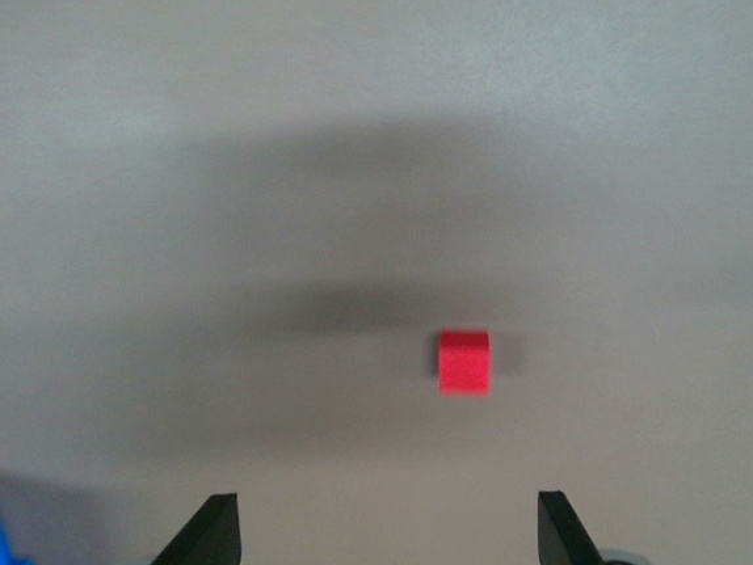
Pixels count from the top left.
Relative to where the gripper currently aims, the red cube located at 465,349 lies 1.7 inches to the right and 0.5 inches up.
Projected onto the approach axis, the distance from the fingertips to the red cube located at 465,349 comes to 7.8 inches.
